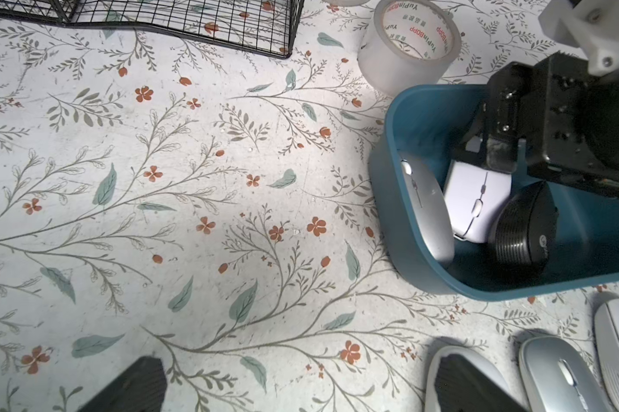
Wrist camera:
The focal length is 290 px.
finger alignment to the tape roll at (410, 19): 0.129 m to the right, then 0.115 m up
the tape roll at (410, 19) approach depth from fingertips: 0.318 m
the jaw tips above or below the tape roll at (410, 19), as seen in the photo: below
